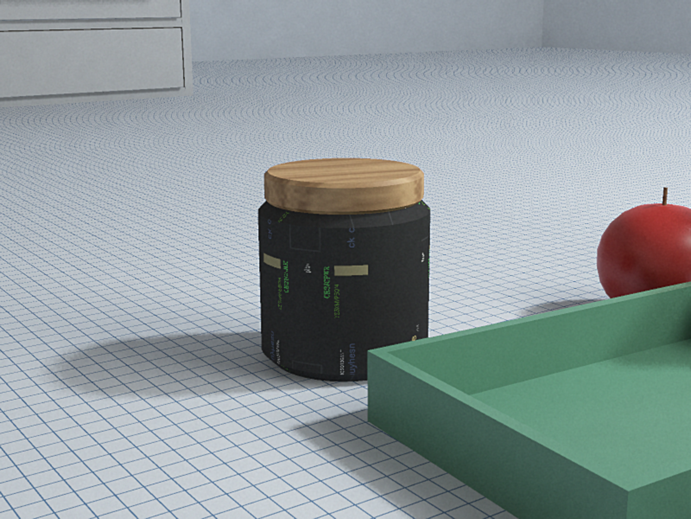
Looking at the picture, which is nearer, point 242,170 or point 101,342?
point 101,342

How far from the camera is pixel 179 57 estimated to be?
1.912 meters

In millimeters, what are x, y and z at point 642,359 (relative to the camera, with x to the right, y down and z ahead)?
(150, 50, 505)

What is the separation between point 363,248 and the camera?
1.520ft

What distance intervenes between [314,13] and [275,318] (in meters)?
2.889

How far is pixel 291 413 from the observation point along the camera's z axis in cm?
44.9

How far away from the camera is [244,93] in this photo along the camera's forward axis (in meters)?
1.985

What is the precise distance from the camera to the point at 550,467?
338 mm

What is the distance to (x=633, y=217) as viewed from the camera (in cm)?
56.1

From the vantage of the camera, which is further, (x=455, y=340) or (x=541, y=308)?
(x=541, y=308)

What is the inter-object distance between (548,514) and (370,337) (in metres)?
0.154

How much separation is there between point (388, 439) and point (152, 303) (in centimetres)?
24.1

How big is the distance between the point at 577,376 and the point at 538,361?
21 mm

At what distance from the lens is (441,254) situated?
72.6cm

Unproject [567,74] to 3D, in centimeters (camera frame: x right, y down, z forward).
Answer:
(54.3, -45.0, 243.6)

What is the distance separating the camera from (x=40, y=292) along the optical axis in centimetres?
63.6

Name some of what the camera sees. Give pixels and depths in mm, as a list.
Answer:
- jar [341, 263]: 464 mm

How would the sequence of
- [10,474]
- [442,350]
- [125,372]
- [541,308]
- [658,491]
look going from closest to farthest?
1. [658,491]
2. [10,474]
3. [442,350]
4. [125,372]
5. [541,308]
